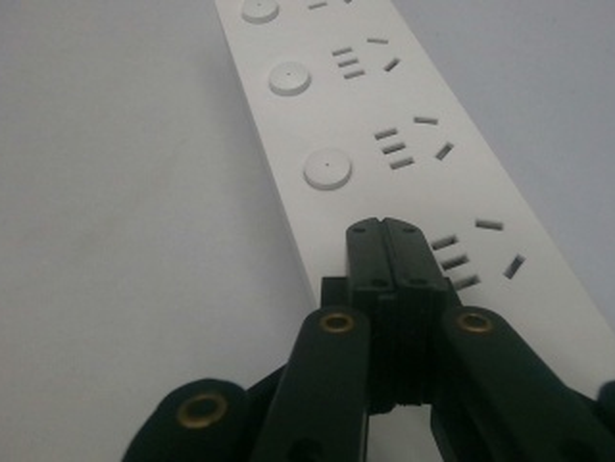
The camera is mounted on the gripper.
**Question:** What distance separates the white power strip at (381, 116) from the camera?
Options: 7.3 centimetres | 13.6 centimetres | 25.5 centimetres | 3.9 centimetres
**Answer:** 13.6 centimetres

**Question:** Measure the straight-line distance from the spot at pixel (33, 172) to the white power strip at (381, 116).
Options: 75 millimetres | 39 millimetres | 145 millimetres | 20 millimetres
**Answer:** 145 millimetres

